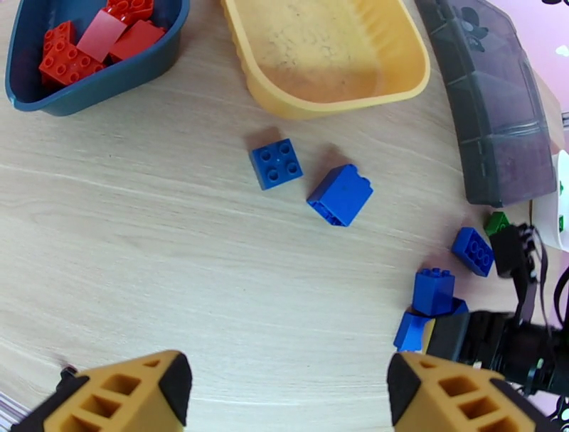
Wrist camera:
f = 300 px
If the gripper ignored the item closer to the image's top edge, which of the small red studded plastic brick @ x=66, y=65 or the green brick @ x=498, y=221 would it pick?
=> the green brick
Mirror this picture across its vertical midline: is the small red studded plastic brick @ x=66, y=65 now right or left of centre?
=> right
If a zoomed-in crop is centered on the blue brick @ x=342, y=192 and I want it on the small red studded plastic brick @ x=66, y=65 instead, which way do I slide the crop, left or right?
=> left
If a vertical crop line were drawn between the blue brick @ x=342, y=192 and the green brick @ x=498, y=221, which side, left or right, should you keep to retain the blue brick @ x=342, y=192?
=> left
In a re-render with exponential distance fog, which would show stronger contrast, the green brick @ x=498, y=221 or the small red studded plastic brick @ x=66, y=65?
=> the small red studded plastic brick
